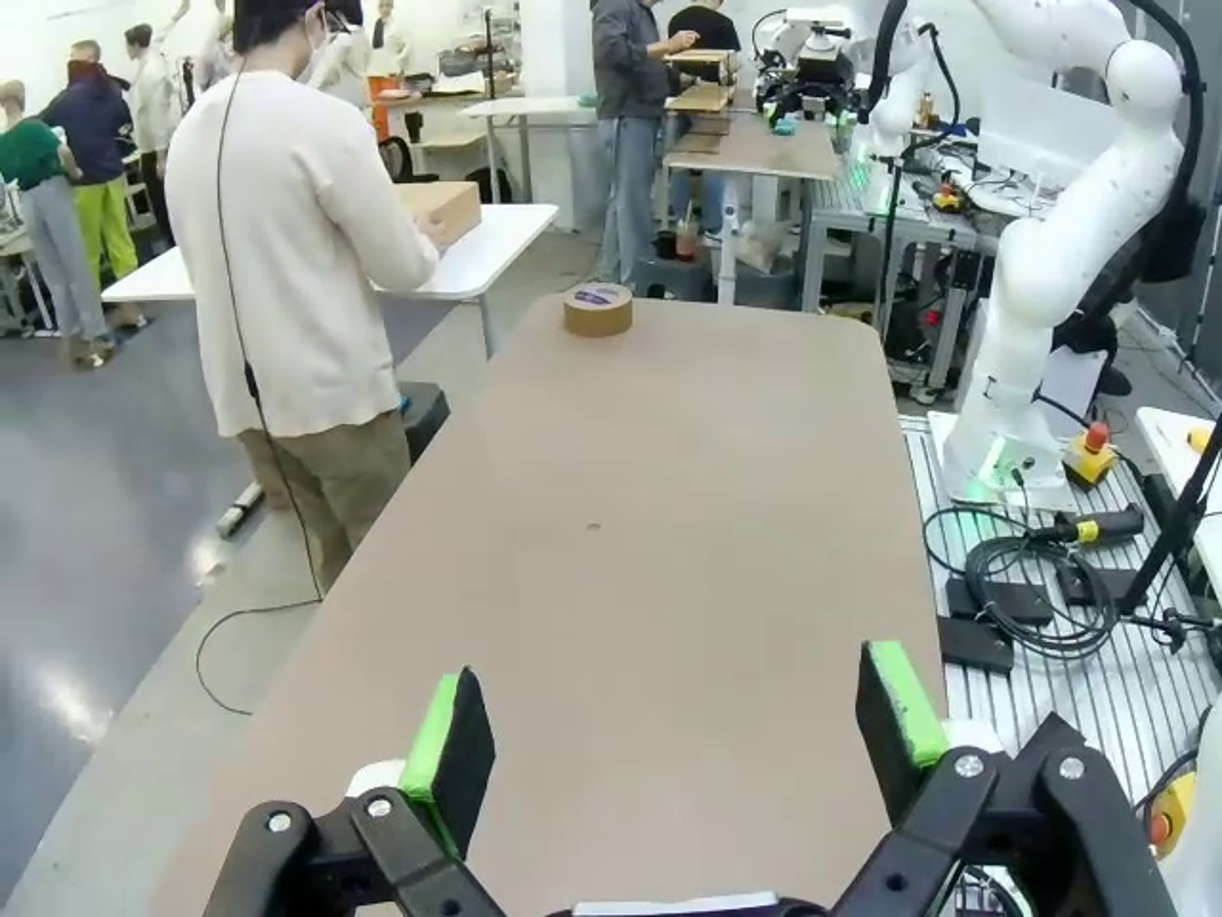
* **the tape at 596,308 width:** 10 centimetres
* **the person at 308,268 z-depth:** 99 centimetres
